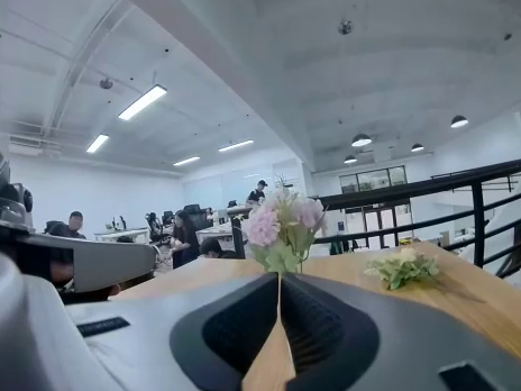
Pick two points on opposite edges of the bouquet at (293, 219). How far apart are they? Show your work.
Actual size ~ 11.7 cm
Opposite edges: (256, 257), (314, 199)
Size in the image = sqrt((314 - 256)**2 + (257 - 199)**2) = 82 px
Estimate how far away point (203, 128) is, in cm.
489.9
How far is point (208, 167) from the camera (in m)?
6.055
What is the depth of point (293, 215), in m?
0.224
